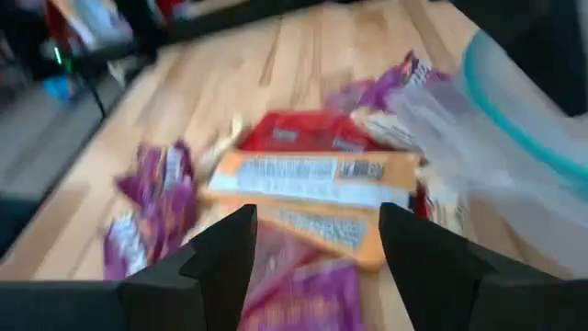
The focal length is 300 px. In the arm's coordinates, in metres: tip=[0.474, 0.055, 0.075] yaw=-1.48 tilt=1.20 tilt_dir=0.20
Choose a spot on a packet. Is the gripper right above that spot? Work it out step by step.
Packet: pixel (313, 303)
Where the gripper would land: (347, 295)
Offset right in the picture ≈ -0.017 m
Offset up in the picture ≈ -0.003 m
Picture right, in the arm's axes = (cos(yaw), sin(yaw)) = (cos(-1.48), sin(-1.48)) = (0.091, -0.996)
Picture up, in the arm's axes = (-sin(yaw), cos(yaw)) = (0.996, 0.091)
Move = offset right × picture right + offset up × picture up = -0.017 × (0.091, -0.996) + (-0.003) × (0.996, 0.091) = (-0.005, 0.017) m
Target = tip + move = (0.474, 0.055) + (-0.005, 0.017) = (0.469, 0.072) m
Length of the move = √((-0.005)² + 0.017²) = 0.018 m
Lined up (within 0.02 m)? 0.018 < 0.02, so yes
